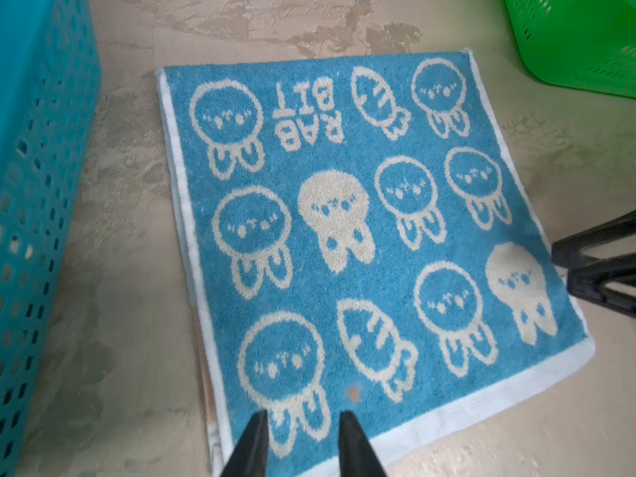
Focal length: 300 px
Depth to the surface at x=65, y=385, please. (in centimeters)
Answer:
14.9
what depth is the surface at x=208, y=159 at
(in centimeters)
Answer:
19.6
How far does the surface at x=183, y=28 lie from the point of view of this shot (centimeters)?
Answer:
22.3
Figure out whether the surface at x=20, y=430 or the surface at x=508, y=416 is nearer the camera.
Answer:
surface at x=20, y=430
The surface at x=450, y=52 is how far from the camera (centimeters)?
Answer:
27.7
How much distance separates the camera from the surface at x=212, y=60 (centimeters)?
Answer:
22.2
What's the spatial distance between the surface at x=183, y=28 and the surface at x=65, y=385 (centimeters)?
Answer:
23.9
